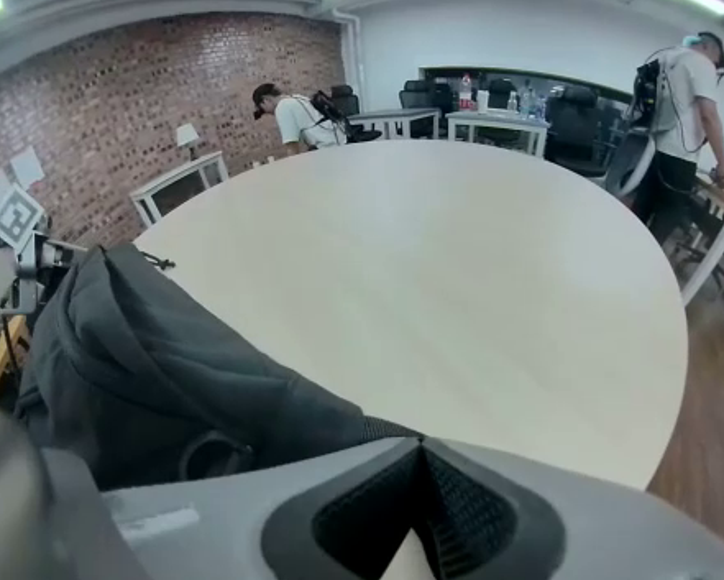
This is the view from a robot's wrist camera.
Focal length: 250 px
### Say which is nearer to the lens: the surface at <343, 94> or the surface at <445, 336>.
the surface at <445, 336>

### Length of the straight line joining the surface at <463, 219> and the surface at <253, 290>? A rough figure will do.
approx. 26 cm

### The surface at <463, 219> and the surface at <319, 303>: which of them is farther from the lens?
the surface at <463, 219>

